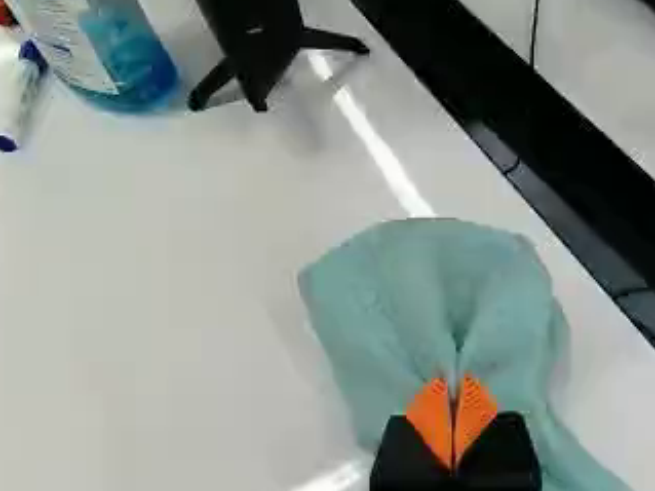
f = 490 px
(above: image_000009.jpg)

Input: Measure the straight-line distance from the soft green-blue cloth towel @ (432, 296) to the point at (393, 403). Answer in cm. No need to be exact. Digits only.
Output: 5
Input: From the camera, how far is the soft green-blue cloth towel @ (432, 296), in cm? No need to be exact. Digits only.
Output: 22
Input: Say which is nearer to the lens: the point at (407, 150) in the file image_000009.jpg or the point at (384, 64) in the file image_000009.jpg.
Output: point at (407, 150) in the file image_000009.jpg
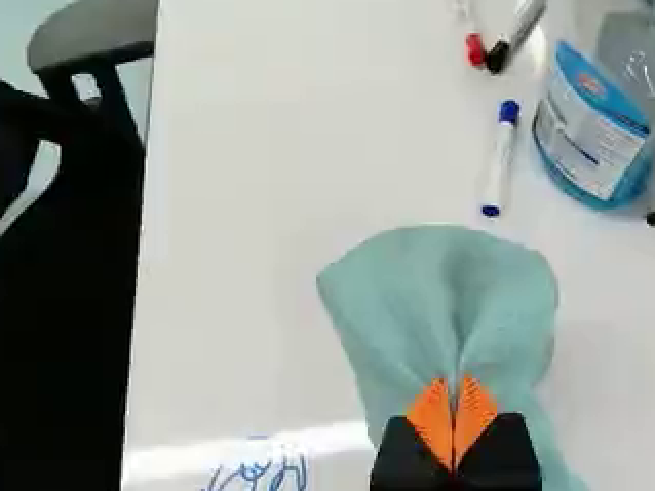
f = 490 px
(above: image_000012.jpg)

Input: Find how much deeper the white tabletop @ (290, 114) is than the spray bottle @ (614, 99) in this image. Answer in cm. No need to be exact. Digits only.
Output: 20
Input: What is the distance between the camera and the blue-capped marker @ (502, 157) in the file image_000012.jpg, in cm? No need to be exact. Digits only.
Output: 42
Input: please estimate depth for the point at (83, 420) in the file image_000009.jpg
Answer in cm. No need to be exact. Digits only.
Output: 31
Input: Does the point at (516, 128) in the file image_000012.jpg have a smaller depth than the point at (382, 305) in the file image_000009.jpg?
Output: No
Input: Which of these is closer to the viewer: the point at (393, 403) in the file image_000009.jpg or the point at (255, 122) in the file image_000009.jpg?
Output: point at (393, 403) in the file image_000009.jpg
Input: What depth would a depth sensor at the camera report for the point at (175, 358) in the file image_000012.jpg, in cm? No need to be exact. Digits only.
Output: 40
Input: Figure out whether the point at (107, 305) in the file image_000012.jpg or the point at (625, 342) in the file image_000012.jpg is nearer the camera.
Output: point at (625, 342) in the file image_000012.jpg
